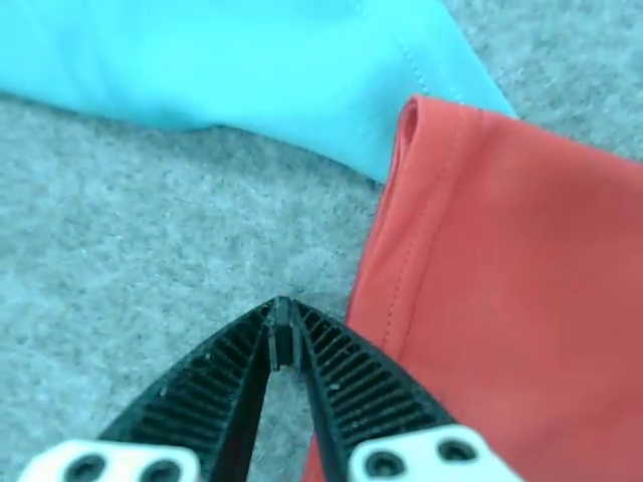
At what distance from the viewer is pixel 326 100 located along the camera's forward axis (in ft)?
0.370

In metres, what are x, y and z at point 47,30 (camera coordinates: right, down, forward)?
(-0.064, -0.050, 0.110)

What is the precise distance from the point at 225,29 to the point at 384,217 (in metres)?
0.060

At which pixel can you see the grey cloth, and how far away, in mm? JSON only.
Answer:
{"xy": [130, 251], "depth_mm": 126}

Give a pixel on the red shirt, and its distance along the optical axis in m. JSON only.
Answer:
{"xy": [512, 301], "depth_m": 0.125}

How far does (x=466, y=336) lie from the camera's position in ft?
0.411

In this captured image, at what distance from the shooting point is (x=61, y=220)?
12.5 centimetres

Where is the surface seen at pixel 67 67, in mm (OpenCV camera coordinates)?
(-59, -41, 112)

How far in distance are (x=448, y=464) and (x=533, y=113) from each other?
0.098 m

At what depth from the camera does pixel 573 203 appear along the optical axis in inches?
4.71

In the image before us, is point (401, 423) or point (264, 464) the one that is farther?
point (264, 464)

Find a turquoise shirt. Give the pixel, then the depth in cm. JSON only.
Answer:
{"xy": [251, 61], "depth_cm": 11.1}

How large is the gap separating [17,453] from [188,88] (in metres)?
0.113

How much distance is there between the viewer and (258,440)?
0.132 meters

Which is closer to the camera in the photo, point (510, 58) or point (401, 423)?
point (401, 423)

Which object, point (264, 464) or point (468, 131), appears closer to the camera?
point (468, 131)

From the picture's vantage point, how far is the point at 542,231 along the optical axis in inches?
4.80

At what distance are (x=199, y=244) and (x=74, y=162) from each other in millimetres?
40

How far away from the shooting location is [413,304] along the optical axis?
12.2cm

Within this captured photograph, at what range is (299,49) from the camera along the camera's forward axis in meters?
0.112
